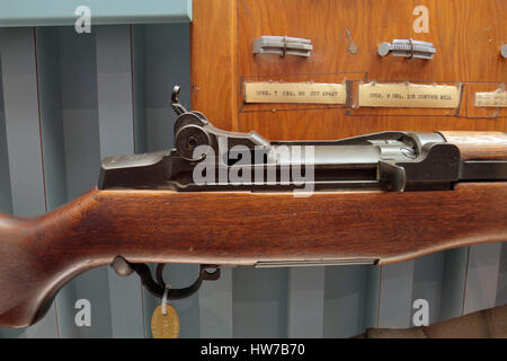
What is the real-world size of the yellow paper tag seen at 408,95 at its longest?
[a] 142 millimeters
[b] 79 millimeters
b
how far away is the yellow paper tag seen at 408,95 from the camera in this shot
[a] 302 millimeters
[b] 199 millimeters
[c] 131 millimeters
a
